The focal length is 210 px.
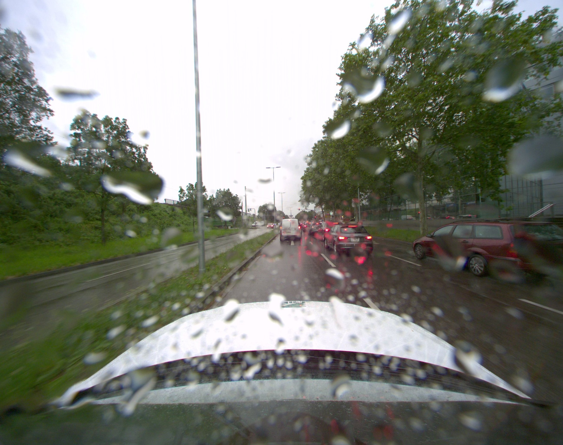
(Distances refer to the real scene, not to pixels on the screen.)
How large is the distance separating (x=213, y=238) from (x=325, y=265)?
64.7 ft

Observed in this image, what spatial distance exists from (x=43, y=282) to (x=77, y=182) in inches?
255

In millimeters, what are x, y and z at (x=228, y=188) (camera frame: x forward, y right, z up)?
(43927, -11833, 6683)

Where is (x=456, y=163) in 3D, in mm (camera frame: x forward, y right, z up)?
(14280, 11594, 3848)

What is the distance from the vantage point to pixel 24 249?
12.8m

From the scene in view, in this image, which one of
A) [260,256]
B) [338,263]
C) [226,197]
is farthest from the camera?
[226,197]

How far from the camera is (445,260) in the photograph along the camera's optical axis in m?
6.92

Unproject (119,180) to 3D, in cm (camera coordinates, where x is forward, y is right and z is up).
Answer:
(1369, -1081, 262)

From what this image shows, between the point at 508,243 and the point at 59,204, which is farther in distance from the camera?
the point at 59,204

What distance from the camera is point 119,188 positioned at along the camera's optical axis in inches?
634

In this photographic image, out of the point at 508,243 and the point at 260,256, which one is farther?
the point at 260,256

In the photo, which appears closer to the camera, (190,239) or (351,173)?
(351,173)

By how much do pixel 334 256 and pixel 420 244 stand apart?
335 centimetres

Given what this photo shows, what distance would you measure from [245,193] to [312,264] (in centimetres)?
6017

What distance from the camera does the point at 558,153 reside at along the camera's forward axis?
30298 millimetres

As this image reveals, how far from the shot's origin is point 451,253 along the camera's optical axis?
6632 millimetres

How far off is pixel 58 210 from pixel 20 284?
15.8 metres

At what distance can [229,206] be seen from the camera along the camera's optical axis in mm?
45753

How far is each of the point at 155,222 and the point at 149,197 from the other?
1411 cm

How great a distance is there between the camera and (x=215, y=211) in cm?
4483

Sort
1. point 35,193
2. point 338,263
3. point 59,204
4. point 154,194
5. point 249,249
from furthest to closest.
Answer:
point 59,204 → point 35,193 → point 154,194 → point 249,249 → point 338,263

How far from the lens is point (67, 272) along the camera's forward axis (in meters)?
8.97

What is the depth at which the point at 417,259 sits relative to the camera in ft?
26.6
